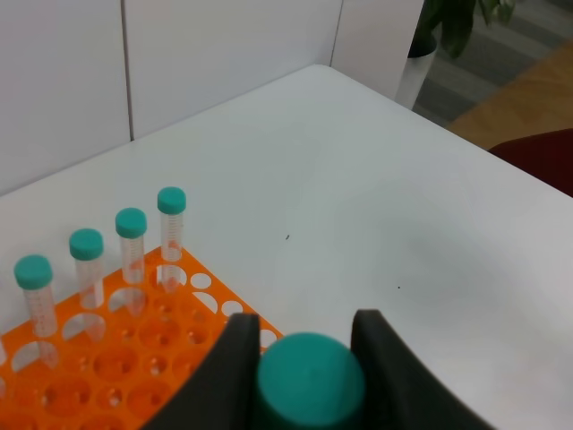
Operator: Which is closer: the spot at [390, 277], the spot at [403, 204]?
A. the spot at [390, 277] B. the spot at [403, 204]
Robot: A
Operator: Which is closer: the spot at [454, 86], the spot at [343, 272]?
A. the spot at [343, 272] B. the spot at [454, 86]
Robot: A
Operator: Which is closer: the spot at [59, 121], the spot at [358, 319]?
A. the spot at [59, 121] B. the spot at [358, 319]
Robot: B
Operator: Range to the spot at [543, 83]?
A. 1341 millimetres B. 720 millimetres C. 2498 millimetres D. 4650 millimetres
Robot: C
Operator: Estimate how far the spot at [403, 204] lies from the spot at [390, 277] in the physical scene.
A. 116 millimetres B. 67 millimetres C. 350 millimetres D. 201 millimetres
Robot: A
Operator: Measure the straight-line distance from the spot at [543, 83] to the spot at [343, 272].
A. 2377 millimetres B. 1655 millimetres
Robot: A
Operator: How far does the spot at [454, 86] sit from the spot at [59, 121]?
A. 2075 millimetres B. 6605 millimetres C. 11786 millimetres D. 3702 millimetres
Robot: A
